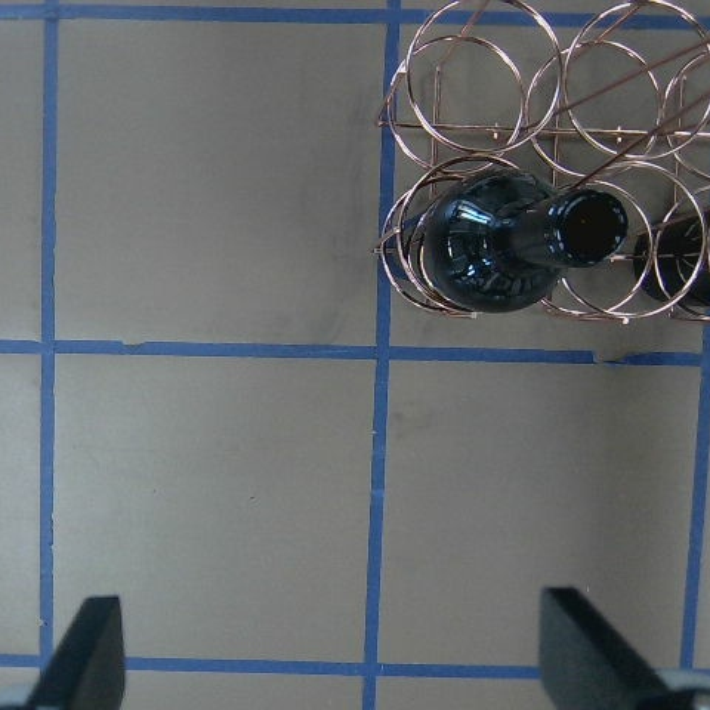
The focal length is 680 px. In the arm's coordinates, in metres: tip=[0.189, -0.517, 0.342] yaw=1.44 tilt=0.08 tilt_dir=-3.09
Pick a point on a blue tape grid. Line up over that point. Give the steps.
Blue tape grid: at (691, 361)
Going straight down, the gripper lands at: (300, 429)
Offset right in the image ≈ 0.286 m
Offset up in the image ≈ 0.047 m
Image right, in the arm's axes = (cos(yaw), sin(yaw)) = (cos(1.44), sin(1.44)) = (0.130, 0.991)
Image up, in the arm's axes = (-sin(yaw), cos(yaw)) = (-0.991, 0.130)
Move = offset right × image right + offset up × image up = 0.286 × (0.130, 0.991) + 0.047 × (-0.991, 0.130) = (-0.009, 0.290) m
Goal = tip + move = (0.189, -0.517) + (-0.009, 0.290) = (0.180, -0.227) m
Distance to move = √((-0.009)² + 0.290²) = 0.290 m
Lined up before moving (within 0.02 m)? 0.290 ≥ 0.02, so no
